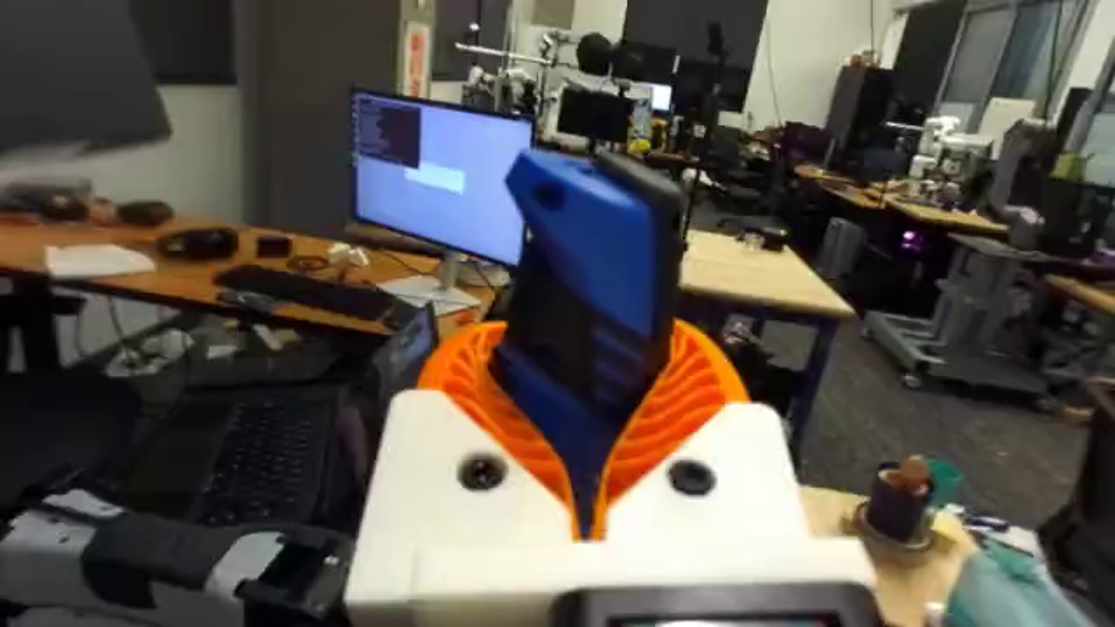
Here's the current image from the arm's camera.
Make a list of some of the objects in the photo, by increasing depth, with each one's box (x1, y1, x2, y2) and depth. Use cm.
black keyboard: [188, 394, 336, 526], 84.9 cm
black laptop: [124, 305, 439, 528], 86.4 cm
dark cup: [866, 462, 932, 543], 89.6 cm
black keyboard: [214, 265, 394, 320], 168.5 cm
computer monitor: [352, 89, 533, 314], 168.5 cm
white paper: [45, 244, 155, 279], 168.6 cm
computer monitor: [1037, 176, 1115, 260], 503.0 cm
computer monitor: [558, 87, 632, 143], 647.5 cm
computer monitor: [612, 40, 678, 84], 680.8 cm
computer monitor: [650, 84, 672, 113], 709.3 cm
computer monitor: [718, 66, 751, 111], 737.1 cm

